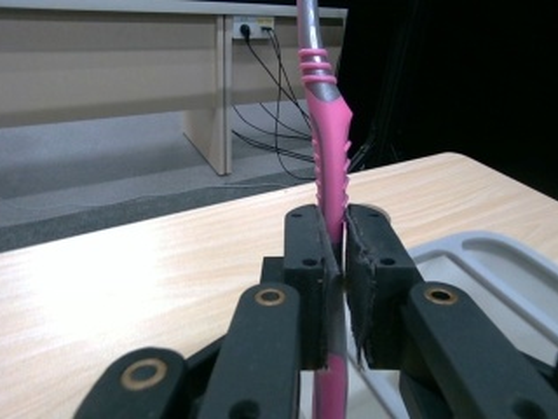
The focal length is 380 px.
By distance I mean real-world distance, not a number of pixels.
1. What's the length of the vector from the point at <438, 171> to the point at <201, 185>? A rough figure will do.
1273mm
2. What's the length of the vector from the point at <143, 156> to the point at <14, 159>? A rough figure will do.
538mm
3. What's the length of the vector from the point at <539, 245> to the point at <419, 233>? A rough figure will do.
132mm
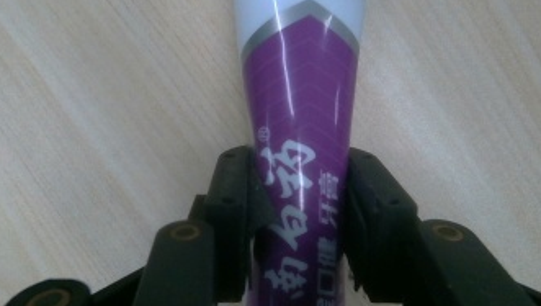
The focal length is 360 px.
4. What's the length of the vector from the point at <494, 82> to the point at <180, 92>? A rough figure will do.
101mm
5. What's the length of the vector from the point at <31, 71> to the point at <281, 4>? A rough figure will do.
90mm
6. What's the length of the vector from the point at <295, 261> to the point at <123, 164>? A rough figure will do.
70mm
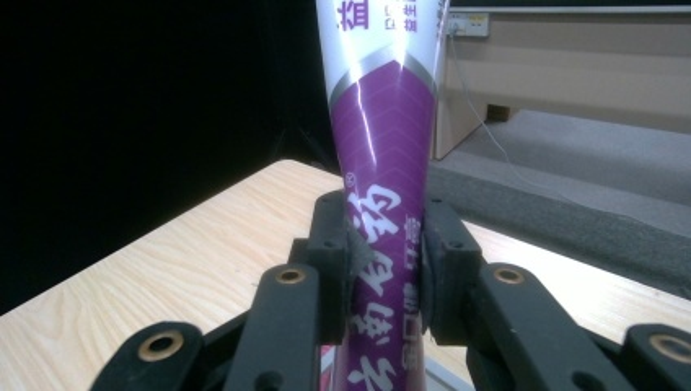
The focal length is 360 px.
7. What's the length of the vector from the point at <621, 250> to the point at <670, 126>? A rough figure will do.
425mm
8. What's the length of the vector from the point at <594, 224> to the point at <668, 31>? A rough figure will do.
638mm
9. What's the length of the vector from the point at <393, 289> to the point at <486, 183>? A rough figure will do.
1605mm
